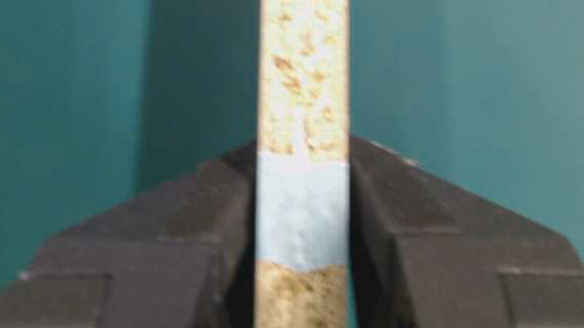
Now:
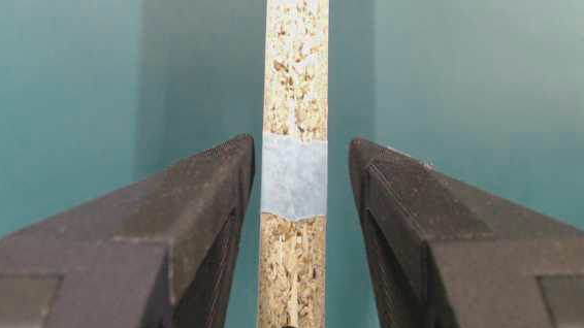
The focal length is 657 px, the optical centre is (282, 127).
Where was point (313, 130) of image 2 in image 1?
moved
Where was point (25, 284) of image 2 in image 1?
on the gripper
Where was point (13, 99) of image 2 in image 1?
out of view
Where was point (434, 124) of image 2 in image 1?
out of view
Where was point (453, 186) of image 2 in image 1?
on the gripper
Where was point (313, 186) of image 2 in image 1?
moved
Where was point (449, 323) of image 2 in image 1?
on the gripper
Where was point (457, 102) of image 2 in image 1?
out of view
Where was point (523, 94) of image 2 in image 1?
out of view
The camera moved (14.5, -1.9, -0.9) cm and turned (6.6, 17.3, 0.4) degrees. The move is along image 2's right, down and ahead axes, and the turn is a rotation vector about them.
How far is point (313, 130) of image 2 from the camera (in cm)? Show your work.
Match in image 1: it moved, so can't triangulate
Depth: about 15.0 cm
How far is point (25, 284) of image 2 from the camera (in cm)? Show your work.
Match in image 1: it moves with the camera, so can't triangulate
Depth: about 7.2 cm
